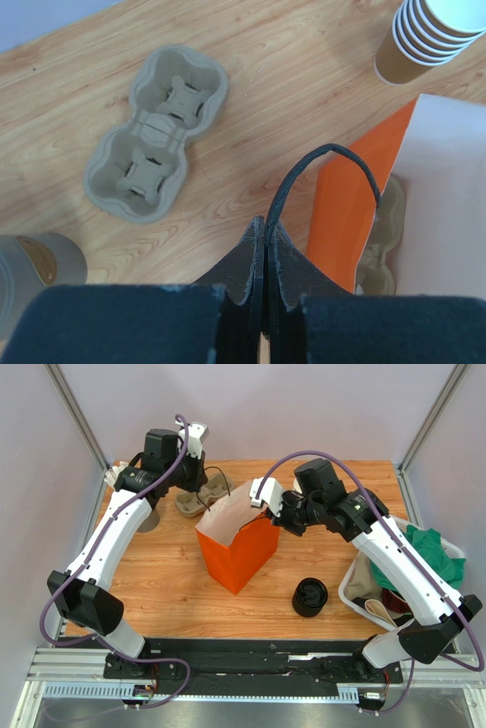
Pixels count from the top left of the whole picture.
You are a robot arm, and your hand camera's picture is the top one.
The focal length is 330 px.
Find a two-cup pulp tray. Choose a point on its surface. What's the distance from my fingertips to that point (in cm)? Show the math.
Where the fingertips would meet: at (266, 226), depth: about 14.9 cm
Two-cup pulp tray: at (156, 133), depth: about 37.5 cm
Forward = object depth - fingertip depth = 37.5 - 14.9 = 22.6 cm
Right of the fingertips: about -12.6 cm
Down from the fingertips: about -7.8 cm
Distance = sqrt(forward^2 + right^2 + down^2) = sqrt(22.6^2 + (-12.6)^2 + (-7.8)^2) = 27.0 cm
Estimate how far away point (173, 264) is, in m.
0.42
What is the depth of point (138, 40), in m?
0.46
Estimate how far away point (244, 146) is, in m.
0.45
